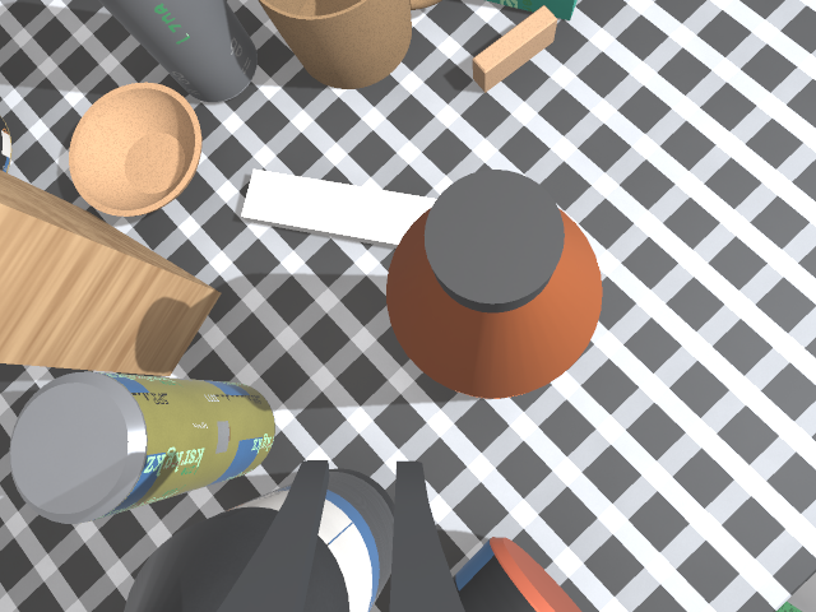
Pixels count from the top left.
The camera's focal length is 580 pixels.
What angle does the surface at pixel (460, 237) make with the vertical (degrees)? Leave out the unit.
90
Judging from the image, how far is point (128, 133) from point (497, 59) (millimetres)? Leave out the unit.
235
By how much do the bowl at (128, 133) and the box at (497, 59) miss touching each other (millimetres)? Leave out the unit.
164
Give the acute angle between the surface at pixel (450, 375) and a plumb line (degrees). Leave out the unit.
28
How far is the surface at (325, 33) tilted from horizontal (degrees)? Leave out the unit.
88
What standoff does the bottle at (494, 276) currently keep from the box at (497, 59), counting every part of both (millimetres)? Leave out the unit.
113
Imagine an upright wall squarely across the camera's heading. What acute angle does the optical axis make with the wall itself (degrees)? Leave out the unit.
12
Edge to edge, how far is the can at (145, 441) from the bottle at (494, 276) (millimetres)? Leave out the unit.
96
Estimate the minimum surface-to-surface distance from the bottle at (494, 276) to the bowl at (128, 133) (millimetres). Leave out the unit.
161
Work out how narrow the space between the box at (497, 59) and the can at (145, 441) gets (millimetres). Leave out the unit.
221
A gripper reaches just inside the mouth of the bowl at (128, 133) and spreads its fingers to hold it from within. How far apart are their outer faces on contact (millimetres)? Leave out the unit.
77
